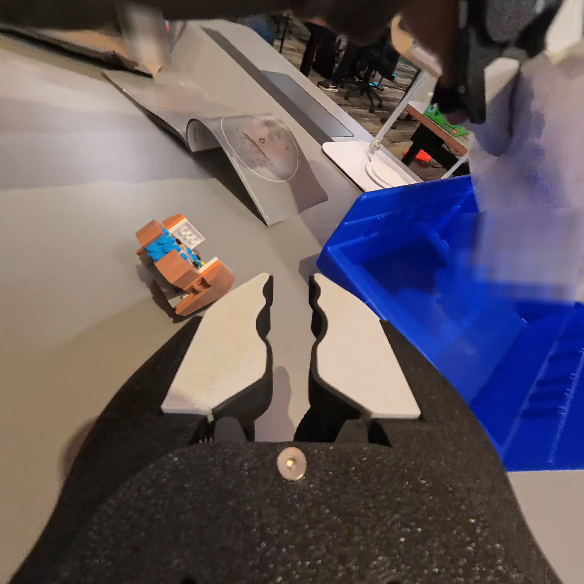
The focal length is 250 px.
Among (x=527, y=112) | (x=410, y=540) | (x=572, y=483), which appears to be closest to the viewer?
(x=410, y=540)

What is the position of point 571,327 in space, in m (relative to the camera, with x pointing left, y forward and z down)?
(-0.312, 0.273, 0.039)

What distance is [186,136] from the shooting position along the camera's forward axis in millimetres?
304

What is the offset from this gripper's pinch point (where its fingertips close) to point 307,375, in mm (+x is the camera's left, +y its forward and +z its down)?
(-13, 62, 79)

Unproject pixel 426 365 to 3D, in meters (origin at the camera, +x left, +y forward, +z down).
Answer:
(-0.042, 0.077, 0.023)

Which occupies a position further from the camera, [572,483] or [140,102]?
[140,102]

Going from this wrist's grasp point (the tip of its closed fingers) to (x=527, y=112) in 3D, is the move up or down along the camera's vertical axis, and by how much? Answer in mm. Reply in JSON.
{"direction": "up", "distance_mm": 140}

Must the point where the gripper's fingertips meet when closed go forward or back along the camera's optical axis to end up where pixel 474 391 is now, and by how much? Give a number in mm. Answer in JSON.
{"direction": "forward", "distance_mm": 108}

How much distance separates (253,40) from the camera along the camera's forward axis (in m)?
0.652

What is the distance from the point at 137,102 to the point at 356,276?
37.1cm

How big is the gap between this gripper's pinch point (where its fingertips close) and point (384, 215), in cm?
14.3

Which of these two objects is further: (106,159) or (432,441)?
(106,159)

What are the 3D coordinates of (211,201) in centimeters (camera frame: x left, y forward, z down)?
(9.2, 27.9, -10.3)

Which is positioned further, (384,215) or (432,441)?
(384,215)

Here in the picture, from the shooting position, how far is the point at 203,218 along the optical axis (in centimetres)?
26.2

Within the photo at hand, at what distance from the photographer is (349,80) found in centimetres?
362.2

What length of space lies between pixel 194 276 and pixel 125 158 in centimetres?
20.9

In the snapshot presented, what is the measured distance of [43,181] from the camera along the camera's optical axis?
22.3cm

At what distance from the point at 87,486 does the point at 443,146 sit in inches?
74.68

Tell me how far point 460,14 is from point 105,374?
34.3 cm

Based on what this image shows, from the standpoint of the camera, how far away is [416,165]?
2873 millimetres

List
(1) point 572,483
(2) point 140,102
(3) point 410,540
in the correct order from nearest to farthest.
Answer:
1. (3) point 410,540
2. (1) point 572,483
3. (2) point 140,102

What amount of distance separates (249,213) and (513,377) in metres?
0.328

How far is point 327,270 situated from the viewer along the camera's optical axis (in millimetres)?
232

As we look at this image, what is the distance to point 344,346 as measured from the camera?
0.273 feet

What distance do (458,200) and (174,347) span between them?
40.5cm

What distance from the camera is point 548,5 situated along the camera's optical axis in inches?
6.65
